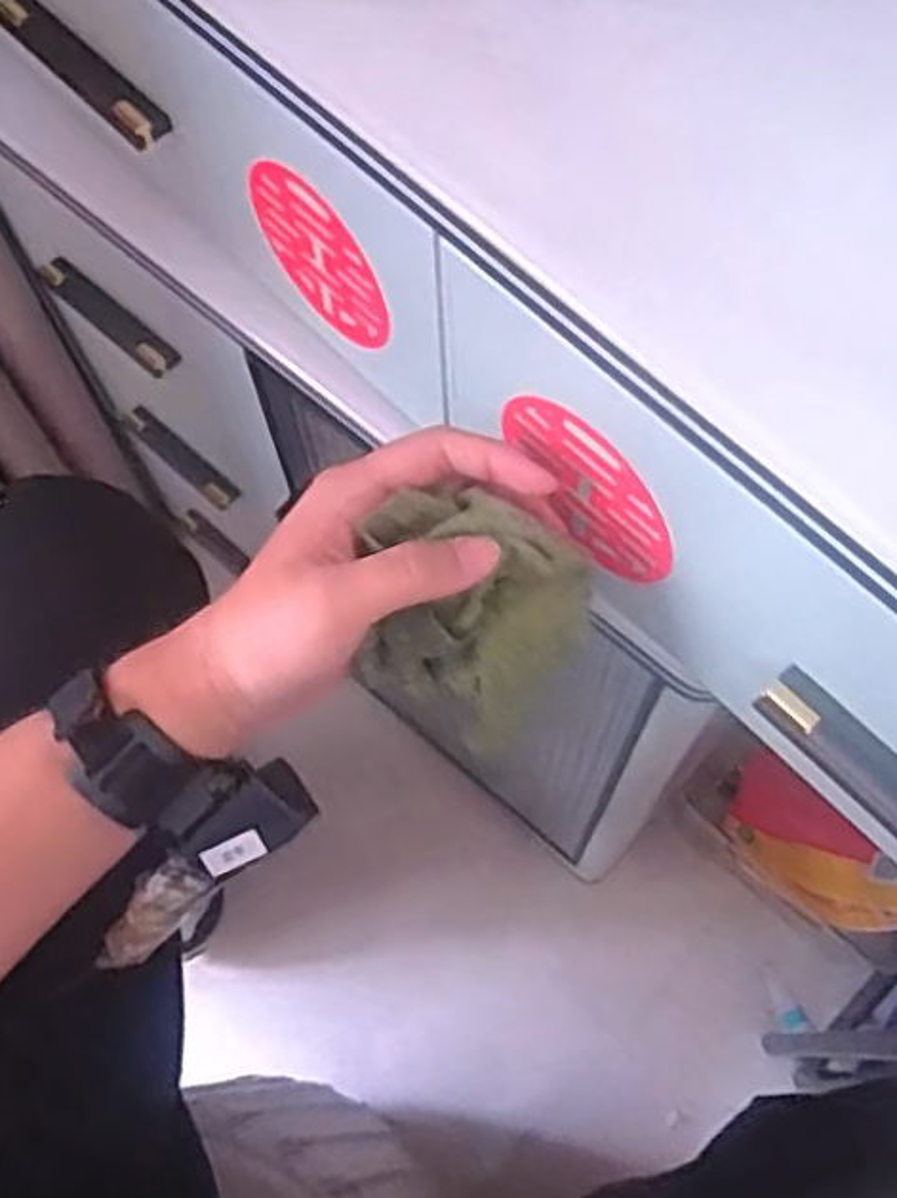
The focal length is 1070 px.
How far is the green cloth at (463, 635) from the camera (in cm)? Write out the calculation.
Endpoints: (365, 520), (563, 661)
Real span ≈ 9.3 cm
Span in pixels = √((563 - 365)² + (661 - 520)²) = 243 px
Depth = focal length · real span / span in pixels = 1070 · 9.3 / 243 = 41.0 cm
